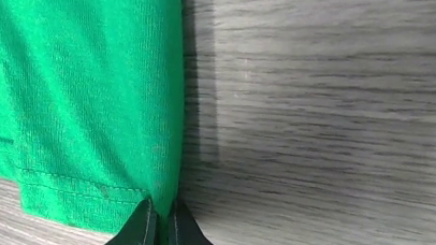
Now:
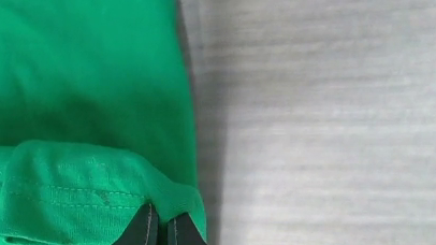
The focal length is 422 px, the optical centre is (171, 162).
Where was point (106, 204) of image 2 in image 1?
moved
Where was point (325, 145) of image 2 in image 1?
out of view
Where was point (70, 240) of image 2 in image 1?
moved
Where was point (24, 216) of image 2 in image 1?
moved
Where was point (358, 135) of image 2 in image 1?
out of view
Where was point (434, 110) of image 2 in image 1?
out of view
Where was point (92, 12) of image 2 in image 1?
out of view
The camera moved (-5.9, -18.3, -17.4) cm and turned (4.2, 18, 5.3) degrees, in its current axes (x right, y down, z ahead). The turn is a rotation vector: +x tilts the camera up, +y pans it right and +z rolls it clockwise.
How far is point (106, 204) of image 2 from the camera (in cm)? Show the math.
Match in image 1: it moved, so can't triangulate
Depth ≈ 14.9 cm
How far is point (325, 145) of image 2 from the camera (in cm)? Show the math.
Match in image 1: out of view, so can't triangulate
Depth ≈ 18.3 cm
